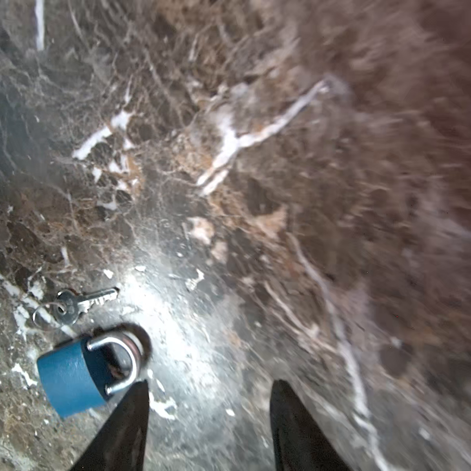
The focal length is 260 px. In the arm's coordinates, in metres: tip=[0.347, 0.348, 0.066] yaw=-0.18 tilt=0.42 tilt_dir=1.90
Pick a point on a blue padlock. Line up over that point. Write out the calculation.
Blue padlock: pixel (78, 375)
Going straight down, the gripper lands at: (223, 334)
Gap right in the image ≈ -0.079 m
Gap up in the image ≈ -0.023 m
Image right, in the arm's axes = (cos(yaw), sin(yaw)) = (cos(-0.18), sin(-0.18)) = (0.984, -0.179)
Image up, in the arm's axes = (-sin(yaw), cos(yaw)) = (0.179, 0.984)
Move = gap right × image right + gap up × image up = -0.079 × (0.984, -0.179) + (-0.023) × (0.179, 0.984) = (-0.082, -0.008) m
Target = tip + move = (0.347, 0.348) + (-0.082, -0.008) = (0.265, 0.340) m
Distance to move = √((-0.082)² + (-0.008)²) = 0.082 m
Already lined up (within 0.02 m)? 0.082 ≥ 0.02, so no
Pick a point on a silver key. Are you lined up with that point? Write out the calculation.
Silver key: pixel (82, 303)
Going straight down, the gripper lands at: (223, 334)
Gap right in the image ≈ -0.083 m
Gap up in the image ≈ 0.012 m
Image right, in the arm's axes = (cos(yaw), sin(yaw)) = (cos(-0.18), sin(-0.18)) = (0.984, -0.179)
Image up, in the arm's axes = (-sin(yaw), cos(yaw)) = (0.179, 0.984)
Move = gap right × image right + gap up × image up = -0.083 × (0.984, -0.179) + 0.012 × (0.179, 0.984) = (-0.080, 0.027) m
Target = tip + move = (0.347, 0.348) + (-0.080, 0.027) = (0.267, 0.375) m
Distance to move = √((-0.080)² + 0.027²) = 0.084 m
Lined up (within 0.02 m)? 0.084 ≥ 0.02, so no
